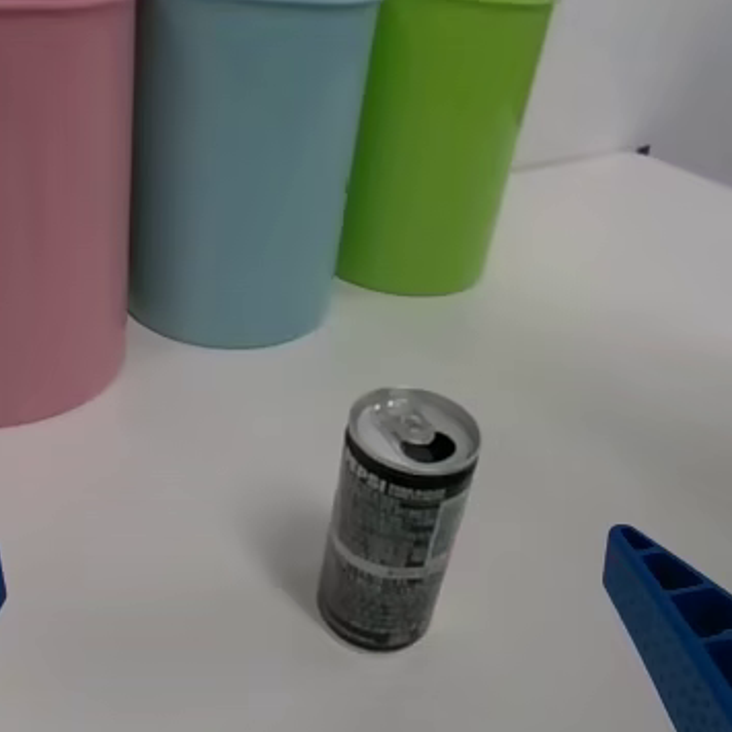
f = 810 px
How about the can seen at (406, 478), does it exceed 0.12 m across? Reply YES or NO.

NO

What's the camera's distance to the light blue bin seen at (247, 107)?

17.7 in

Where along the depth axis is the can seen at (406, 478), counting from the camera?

11.5 in

